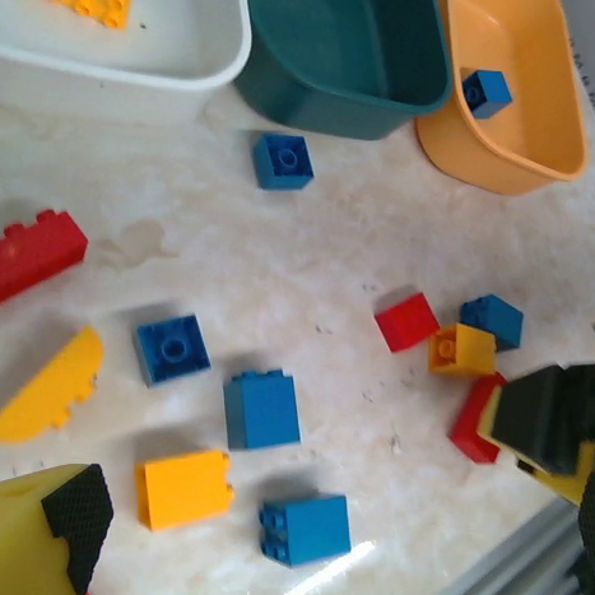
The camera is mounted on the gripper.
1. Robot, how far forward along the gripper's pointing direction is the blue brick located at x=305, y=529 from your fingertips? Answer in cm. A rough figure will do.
~12 cm
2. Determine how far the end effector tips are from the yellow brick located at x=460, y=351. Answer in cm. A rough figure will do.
~28 cm
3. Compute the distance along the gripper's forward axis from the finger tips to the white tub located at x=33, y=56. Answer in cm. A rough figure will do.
~18 cm
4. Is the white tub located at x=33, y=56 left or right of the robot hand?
left
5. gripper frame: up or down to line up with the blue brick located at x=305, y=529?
down
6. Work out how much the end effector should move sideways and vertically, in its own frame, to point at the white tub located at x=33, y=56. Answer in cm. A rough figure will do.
14 cm left; 8 cm up
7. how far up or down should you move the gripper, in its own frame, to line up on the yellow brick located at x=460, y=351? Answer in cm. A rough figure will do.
11 cm down
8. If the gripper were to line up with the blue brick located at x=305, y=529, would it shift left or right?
left
